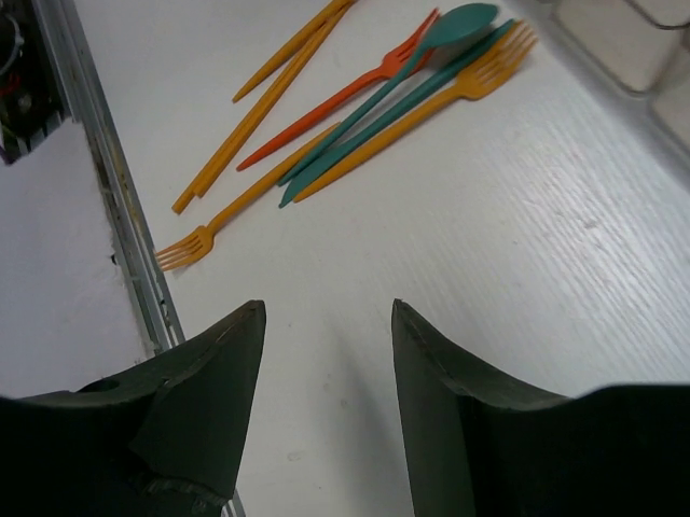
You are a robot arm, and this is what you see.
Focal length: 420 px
1. Where along the depth axis is the point at (421, 251), counting from the camera? Answer in centimetres. Answer in a sentence.
I'd say 26.2 cm.
2. Please identify which of the point at (246, 197) and the point at (461, 299) is nearest the camera. Tell me briefly.
The point at (461, 299).
3. How far away does the point at (636, 339) sit from the point where this was shot? Answer in centimetres. Answer in a sentence.
It's about 21.2 cm away.
4. Compare the depth of the point at (651, 201) and the point at (306, 60). Which is farther? Answer in a sentence.
The farther one is the point at (306, 60).
5. Let me check the distance from the point at (246, 197) to the point at (306, 60). Answer in centimetres. Answer in a sentence.
That's roughly 11.0 cm.
6. How far is the point at (403, 184) from the point at (636, 339)? Answer in centimetres. Tell me briefly.
Best guess: 15.4 cm.
7. How far does the point at (403, 184) lie from the point of view of this shot? Answer in centimetres. Tell me briefly.
Around 27.1 cm.
